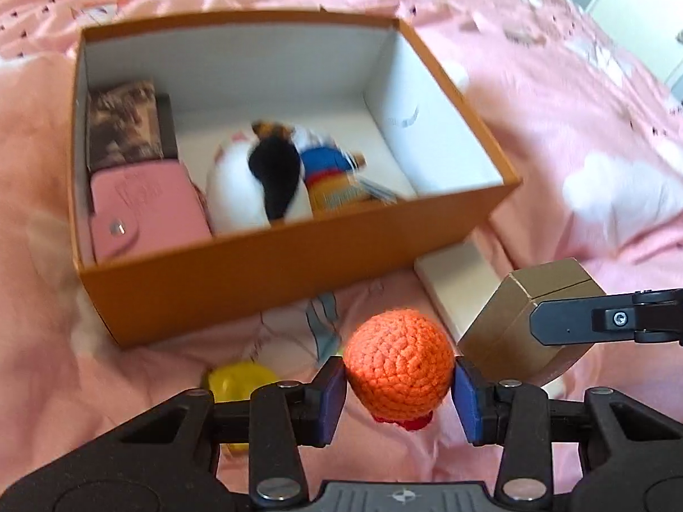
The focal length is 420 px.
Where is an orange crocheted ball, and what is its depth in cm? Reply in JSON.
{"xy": [399, 361], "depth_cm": 13.0}
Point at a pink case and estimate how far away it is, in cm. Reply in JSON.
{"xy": [146, 206], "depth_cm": 22.9}
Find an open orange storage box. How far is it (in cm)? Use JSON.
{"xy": [289, 263], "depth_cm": 23.8}
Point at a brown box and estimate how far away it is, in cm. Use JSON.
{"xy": [519, 324], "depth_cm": 18.3}
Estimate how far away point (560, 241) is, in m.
0.371
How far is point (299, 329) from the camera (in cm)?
29.7
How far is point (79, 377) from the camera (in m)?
0.183
